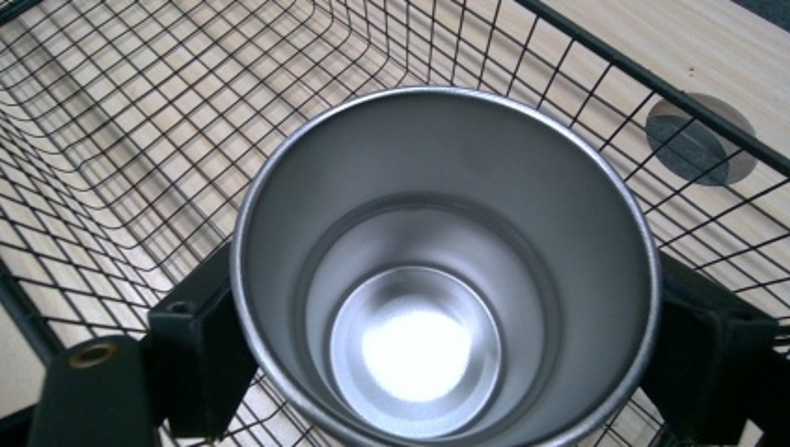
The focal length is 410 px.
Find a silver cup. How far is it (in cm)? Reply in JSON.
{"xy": [446, 259], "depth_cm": 12.4}
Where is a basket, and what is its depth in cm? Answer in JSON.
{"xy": [157, 90], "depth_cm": 19.9}
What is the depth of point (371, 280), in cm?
12.7
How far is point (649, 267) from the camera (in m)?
0.071
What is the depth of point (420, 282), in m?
0.129
